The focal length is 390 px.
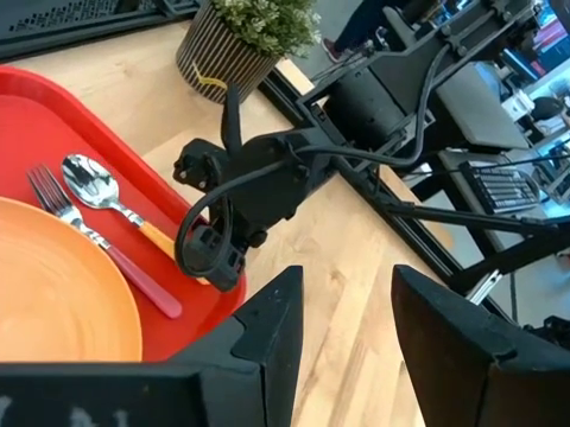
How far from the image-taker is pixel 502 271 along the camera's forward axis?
722 millimetres

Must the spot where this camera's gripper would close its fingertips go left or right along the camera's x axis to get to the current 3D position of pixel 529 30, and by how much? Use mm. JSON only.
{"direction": "right", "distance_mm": 240}

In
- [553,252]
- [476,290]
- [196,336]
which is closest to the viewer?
[196,336]

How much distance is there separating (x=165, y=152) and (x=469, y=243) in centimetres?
76.8

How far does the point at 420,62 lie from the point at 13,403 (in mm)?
363

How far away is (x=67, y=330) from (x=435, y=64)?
395mm

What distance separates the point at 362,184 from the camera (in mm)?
748

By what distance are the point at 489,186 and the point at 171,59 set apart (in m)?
0.82

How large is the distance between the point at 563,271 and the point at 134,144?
512.2cm

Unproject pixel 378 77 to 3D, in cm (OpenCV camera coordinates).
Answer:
(7.9, -11.4, 31.8)

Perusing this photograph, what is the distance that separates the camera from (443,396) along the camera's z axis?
0.235 feet

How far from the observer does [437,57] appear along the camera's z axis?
336 millimetres

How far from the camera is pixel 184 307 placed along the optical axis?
41.9cm

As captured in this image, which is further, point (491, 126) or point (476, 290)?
point (491, 126)

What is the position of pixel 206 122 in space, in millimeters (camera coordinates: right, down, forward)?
(-117, -136, 589)

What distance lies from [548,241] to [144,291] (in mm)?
666

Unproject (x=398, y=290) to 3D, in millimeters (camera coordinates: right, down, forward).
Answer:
(29, 20, 97)

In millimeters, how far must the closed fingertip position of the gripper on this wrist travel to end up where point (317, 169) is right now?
183

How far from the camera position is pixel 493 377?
0.06 m

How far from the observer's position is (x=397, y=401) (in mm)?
539

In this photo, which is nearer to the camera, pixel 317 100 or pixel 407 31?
pixel 317 100

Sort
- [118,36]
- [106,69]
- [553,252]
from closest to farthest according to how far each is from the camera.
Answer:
[106,69] < [118,36] < [553,252]

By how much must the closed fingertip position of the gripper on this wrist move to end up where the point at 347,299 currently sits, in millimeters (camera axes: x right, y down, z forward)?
(78, 112, 474)

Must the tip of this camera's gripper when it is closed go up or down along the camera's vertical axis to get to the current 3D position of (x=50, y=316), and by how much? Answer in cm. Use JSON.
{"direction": "down", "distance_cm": 6.7}

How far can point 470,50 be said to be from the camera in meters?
0.35

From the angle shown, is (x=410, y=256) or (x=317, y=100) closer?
(x=317, y=100)

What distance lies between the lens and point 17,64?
1.459 feet
